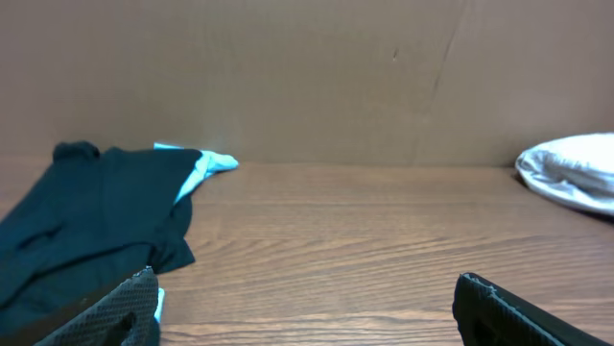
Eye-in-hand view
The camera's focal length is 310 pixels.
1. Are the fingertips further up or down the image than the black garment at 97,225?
Down.
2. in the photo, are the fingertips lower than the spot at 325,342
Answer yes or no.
No.
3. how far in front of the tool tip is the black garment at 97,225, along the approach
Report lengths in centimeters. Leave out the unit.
22.0
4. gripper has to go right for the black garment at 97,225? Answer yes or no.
No.
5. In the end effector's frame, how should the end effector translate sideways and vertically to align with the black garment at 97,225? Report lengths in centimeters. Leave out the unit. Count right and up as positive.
(-24.1, -13.6)
